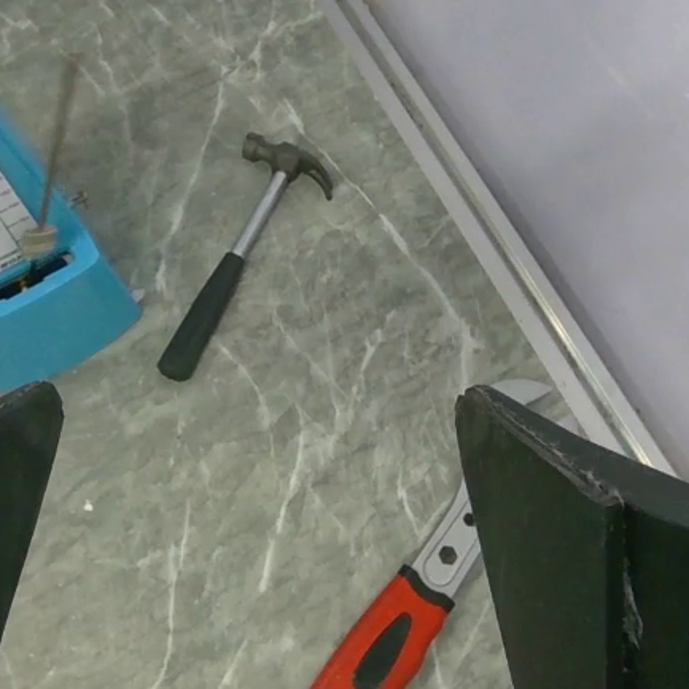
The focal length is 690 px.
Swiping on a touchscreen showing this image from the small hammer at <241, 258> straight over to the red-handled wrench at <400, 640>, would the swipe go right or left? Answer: right
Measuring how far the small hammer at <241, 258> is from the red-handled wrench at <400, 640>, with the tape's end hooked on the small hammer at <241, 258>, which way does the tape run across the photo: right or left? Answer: right
